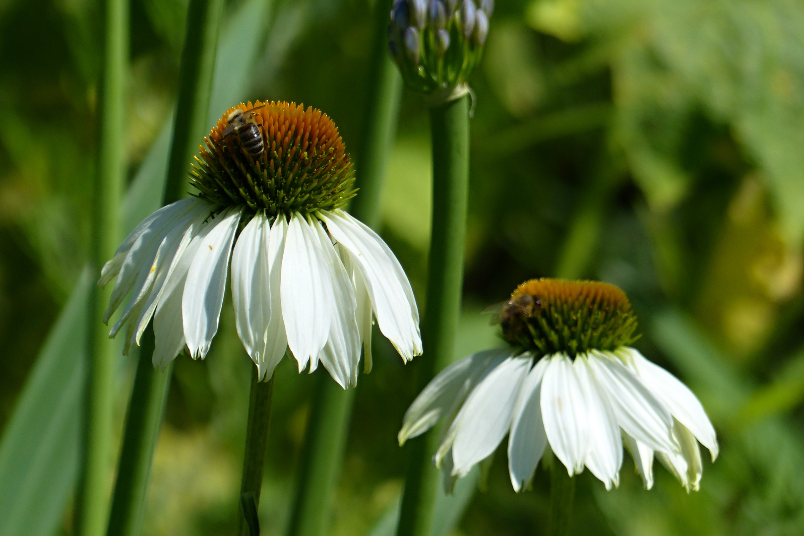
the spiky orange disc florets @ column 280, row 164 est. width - 36 mm
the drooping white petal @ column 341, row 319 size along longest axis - 36 mm
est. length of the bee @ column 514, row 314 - 14 mm
